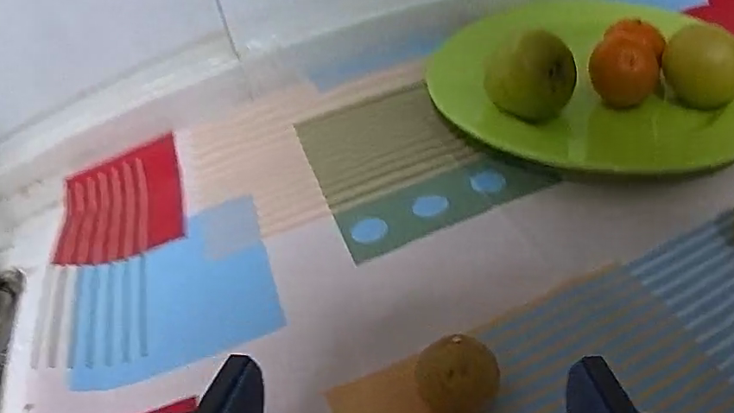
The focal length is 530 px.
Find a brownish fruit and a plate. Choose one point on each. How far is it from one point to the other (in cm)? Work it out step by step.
Brownish fruit: pixel (458, 379), depth: about 15.6 cm
Plate: pixel (680, 149), depth: about 23.7 cm
Gap in the image plane: about 14.5 cm
Depth gap = 23.7 - 15.6 = 8.1 cm
Distance = sqrt(gap in the image plane^2 + depth gap^2) = sqrt(14.5^2 + 8.1^2) = 16.6 cm
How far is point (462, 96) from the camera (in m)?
0.29
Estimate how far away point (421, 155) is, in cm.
28.3
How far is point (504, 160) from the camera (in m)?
0.27
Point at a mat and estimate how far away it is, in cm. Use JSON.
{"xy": [161, 278], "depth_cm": 24.2}
